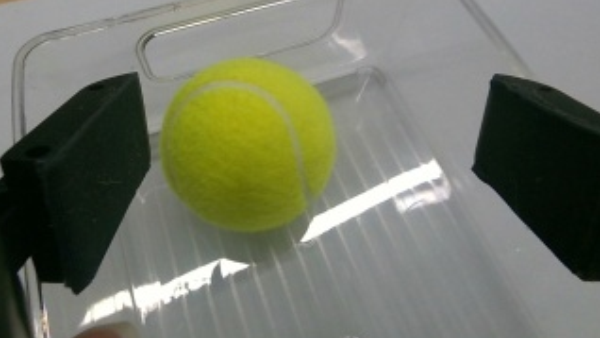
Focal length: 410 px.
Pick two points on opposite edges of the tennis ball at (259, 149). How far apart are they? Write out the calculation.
Actual size ≈ 6.5 cm
Edges: (171, 106), (324, 182)
Size in pixels = sqrt((324 - 171)^2 + (182 - 106)^2) = 171 px
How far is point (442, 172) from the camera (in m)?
0.198
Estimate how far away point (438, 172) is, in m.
0.198
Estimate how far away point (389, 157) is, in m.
0.202
